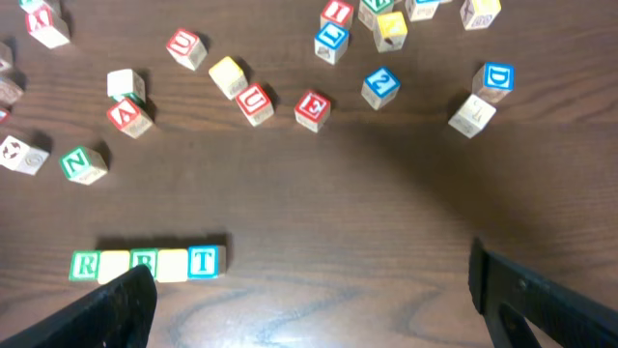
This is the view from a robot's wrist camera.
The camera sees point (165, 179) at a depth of 14 in.
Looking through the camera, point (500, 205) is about 13 in away.
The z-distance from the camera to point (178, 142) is 15 in.
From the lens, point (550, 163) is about 14 in away.
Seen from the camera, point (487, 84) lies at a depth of 13 in.
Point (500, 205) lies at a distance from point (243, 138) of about 12 in.
